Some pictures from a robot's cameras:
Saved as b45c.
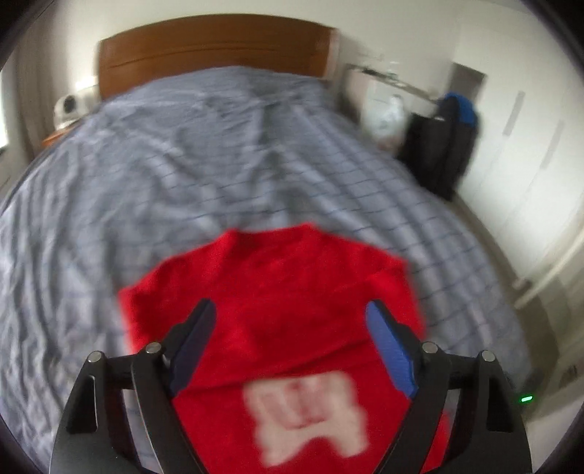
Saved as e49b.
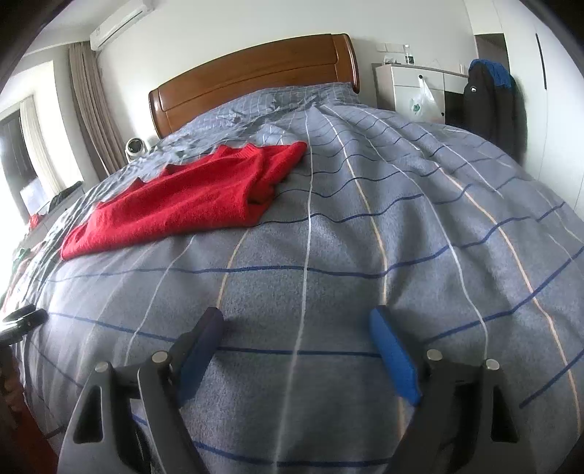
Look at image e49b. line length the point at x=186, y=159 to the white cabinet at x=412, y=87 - 56.2in.
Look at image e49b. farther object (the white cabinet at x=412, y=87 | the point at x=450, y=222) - The white cabinet at x=412, y=87.
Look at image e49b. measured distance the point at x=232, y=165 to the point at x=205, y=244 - 5.3in.
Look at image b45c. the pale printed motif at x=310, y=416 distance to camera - 7.3in.
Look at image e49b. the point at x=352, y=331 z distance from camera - 3.7in.
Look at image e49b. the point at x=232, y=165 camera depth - 9.9in.
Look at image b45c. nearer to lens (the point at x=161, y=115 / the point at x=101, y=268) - The point at x=101, y=268.
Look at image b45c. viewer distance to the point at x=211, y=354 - 8.4in.
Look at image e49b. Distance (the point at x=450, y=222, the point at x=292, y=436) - 5.9in.
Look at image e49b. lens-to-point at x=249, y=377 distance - 3.3in.
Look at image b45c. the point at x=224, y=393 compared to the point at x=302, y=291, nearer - The point at x=224, y=393.
